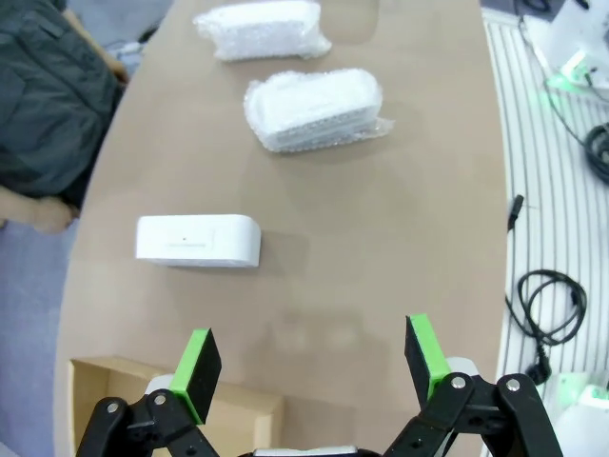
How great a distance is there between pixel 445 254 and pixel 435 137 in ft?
0.514

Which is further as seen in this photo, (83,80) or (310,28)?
(83,80)

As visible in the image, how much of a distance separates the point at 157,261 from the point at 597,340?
2.370ft

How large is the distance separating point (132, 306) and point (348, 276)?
28.0 cm

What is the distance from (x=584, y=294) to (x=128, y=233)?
738 mm

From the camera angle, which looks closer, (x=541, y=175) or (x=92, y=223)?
(x=92, y=223)

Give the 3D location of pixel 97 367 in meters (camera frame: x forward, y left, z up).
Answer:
(0.356, 0.264, -0.167)

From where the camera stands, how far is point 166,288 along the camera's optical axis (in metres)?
0.409

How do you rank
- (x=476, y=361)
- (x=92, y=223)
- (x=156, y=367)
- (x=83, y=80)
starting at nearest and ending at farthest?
(x=476, y=361)
(x=156, y=367)
(x=92, y=223)
(x=83, y=80)

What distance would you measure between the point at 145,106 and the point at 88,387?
41.7 centimetres

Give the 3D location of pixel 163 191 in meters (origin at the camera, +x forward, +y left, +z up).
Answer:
(0.441, 0.197, 0.058)

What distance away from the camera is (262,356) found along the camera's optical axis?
0.379 m

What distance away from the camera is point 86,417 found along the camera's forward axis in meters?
0.316

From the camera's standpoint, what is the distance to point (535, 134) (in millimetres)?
556

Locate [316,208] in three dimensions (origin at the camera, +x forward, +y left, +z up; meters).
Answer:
(0.416, -0.010, 0.031)

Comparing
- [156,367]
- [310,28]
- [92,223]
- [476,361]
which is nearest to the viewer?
[476,361]

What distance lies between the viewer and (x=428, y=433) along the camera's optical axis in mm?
73

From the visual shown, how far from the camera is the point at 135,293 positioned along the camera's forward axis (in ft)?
1.347

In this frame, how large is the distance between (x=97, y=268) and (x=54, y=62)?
0.383 metres

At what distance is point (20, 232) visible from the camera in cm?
150.6

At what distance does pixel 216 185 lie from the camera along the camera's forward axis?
17.16 inches

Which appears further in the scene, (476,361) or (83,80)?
(83,80)

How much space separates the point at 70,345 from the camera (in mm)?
402
